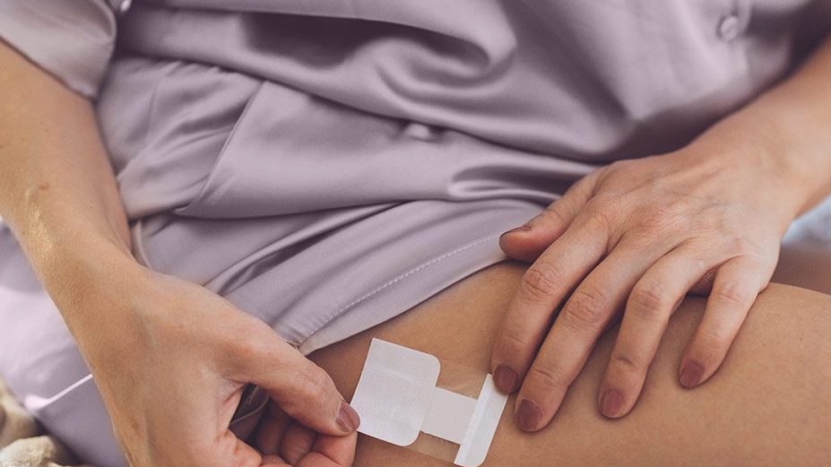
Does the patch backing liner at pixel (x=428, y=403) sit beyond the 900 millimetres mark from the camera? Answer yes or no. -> no
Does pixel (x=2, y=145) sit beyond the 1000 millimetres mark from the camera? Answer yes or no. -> no
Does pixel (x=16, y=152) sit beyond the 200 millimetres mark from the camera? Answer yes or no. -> yes
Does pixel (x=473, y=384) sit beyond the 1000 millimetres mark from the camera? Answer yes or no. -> no
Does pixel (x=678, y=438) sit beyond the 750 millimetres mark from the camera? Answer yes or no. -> no
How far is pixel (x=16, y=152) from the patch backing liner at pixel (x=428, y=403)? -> 23.7 centimetres
